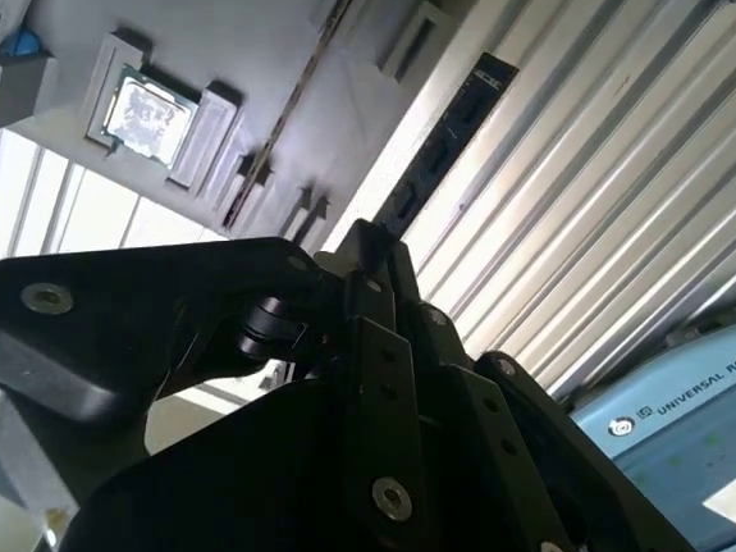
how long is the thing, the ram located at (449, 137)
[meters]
From one end to the other, the ram located at (449, 137) is roughly 0.055 meters.
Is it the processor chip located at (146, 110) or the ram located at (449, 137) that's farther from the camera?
Given the processor chip located at (146, 110) and the ram located at (449, 137), the farther one from the lens is the processor chip.
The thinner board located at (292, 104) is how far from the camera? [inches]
In camera coordinates, the thinner board located at (292, 104) has a depth of 9.9 inches.
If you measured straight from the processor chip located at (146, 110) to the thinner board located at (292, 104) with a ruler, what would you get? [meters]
The straight-line distance between the processor chip located at (146, 110) and the thinner board located at (292, 104) is 0.070 meters.
